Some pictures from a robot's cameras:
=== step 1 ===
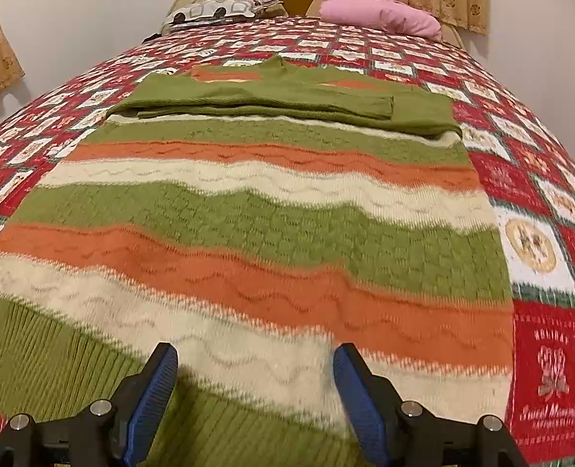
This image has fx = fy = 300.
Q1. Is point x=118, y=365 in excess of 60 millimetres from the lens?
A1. Yes

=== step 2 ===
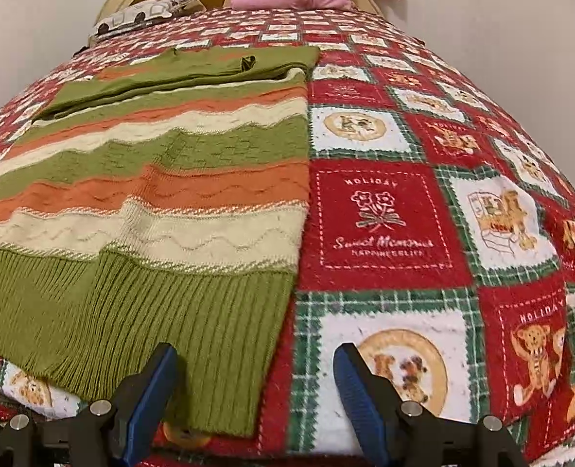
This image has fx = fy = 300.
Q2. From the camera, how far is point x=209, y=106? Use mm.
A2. Roughly 257 millimetres.

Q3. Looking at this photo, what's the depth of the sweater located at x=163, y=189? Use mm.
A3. It's 180 millimetres away.

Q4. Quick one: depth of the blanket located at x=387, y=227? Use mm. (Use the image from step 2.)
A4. 165 millimetres from the camera.

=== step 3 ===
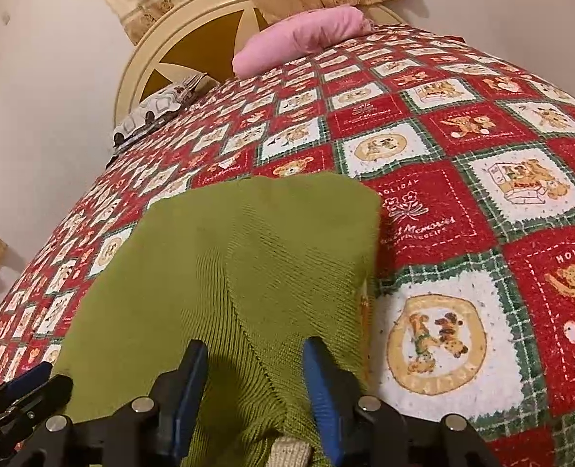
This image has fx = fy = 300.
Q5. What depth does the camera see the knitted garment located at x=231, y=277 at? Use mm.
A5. Roughly 147 millimetres from the viewpoint.

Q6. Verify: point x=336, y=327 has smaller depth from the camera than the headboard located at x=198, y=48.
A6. Yes

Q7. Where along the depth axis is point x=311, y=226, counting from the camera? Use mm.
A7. The camera is 165 millimetres from point x=311, y=226.

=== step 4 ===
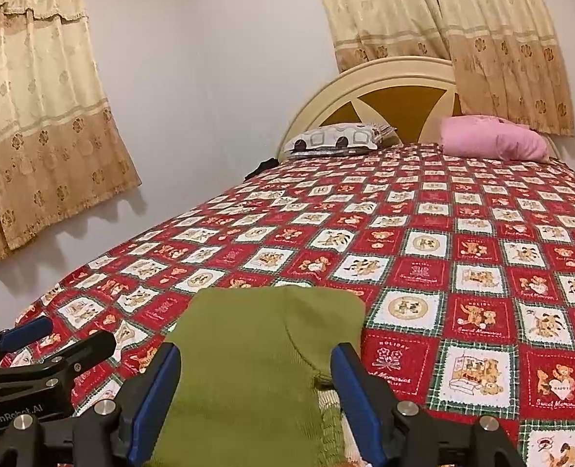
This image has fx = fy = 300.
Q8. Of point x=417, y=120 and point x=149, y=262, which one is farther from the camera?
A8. That's point x=417, y=120.

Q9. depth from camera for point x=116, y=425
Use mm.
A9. Point x=116, y=425 sits about 61 millimetres away.

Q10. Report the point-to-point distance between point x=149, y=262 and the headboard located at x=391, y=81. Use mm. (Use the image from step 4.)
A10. My estimate is 1705 millimetres.

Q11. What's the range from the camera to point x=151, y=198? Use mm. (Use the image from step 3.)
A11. 451 millimetres or so.

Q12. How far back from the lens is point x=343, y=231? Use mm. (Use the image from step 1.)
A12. The depth is 165 millimetres.

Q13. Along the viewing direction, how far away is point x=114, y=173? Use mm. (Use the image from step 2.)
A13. Its depth is about 199 millimetres.

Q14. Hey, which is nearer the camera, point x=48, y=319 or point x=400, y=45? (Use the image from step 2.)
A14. Should be point x=48, y=319.

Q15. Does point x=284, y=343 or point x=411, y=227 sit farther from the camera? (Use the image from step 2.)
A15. I'd go with point x=411, y=227.

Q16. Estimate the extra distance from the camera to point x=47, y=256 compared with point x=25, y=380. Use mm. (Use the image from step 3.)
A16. About 509 millimetres further away.

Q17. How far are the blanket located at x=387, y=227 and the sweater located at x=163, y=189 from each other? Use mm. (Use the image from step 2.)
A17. Somewhere around 139 millimetres.

